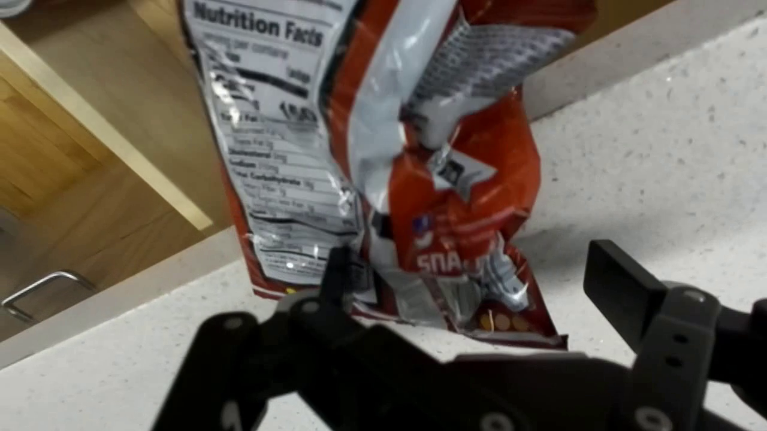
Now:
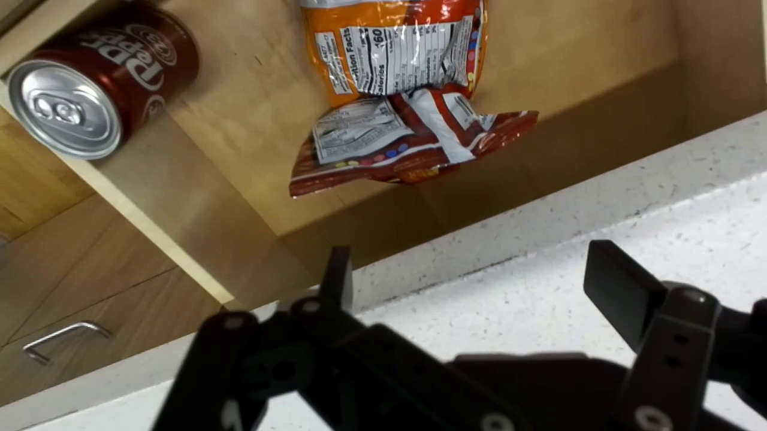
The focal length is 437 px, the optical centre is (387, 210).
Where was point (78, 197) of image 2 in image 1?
[85, 172]
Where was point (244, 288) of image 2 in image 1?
[227, 214]
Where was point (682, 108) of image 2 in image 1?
out of view
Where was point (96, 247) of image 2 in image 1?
[93, 210]
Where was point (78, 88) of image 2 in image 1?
out of view
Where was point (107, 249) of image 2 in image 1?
[103, 210]
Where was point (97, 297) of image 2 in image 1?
[87, 254]
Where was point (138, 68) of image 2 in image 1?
out of view
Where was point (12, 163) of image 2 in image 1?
[18, 137]
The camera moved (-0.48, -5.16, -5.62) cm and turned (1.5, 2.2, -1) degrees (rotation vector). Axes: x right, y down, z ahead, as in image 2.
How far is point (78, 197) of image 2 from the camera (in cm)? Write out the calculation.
In image 1: (85, 172)
Lens distortion: small
Without the rotation = (85, 172) rotated by (-1.5, -2.2, 1) degrees = (61, 177)
Disparity in y = 177 - 197 = -20 px
Pixels from centre = 177 - 210 = -33 px
Depth = (focal length * move down - pixels from centre * move ahead) / disparity = (437 * (-5.16) - (-33) * (-5.62)) / (-20) = (-2254.92 - 185.46) / (-20) = -2440.38 / (-20) = 122.0 cm
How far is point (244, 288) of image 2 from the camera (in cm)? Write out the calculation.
In image 1: (227, 214)
Lens distortion: small
Without the rotation = (227, 214) rotated by (-1.5, -2.2, 1) degrees = (207, 223)
Disparity in y = 223 - 288 = -65 px
Pixels from centre = 223 - 210 = 13 px
Depth = (focal length * move down - pixels from centre * move ahead) / disparity = (437 * (-5.16) - 13 * (-5.62)) / (-65) = (-2254.92 - (-73.06)) / (-65) = -2181.86 / (-65) = 33.6 cm
